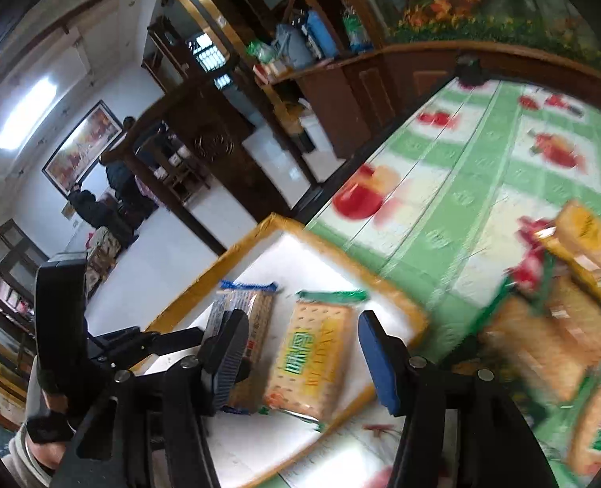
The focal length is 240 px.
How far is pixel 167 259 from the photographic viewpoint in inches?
83.73

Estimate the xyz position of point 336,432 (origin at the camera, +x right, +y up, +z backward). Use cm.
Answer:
(2.4, -12.6, -12.7)

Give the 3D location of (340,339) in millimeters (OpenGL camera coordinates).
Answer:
(26, -62, -150)

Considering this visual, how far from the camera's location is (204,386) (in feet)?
0.220

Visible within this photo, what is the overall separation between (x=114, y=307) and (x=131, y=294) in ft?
1.464

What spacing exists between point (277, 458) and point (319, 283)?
146 millimetres

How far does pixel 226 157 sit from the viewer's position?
561 millimetres

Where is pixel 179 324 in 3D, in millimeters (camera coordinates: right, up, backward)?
(-131, -86, -230)

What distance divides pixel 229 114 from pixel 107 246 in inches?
111.07

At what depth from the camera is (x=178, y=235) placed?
2.321m

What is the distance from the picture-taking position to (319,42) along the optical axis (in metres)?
1.090

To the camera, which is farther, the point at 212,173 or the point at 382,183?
the point at 212,173

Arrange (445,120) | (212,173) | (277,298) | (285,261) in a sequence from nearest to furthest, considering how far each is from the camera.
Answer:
(277,298)
(285,261)
(445,120)
(212,173)

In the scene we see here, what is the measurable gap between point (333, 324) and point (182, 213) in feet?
1.546

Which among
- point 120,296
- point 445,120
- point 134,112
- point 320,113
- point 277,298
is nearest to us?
point 277,298

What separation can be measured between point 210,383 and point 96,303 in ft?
13.657

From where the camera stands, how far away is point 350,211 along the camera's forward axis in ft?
0.815

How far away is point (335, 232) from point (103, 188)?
4.854 meters

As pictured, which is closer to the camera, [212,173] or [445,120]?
[445,120]

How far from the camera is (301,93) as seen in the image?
65.41 inches

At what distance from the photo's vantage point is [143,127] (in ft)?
1.354

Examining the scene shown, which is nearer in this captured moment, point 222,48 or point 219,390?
point 219,390

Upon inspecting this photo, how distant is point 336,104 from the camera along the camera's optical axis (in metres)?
1.263
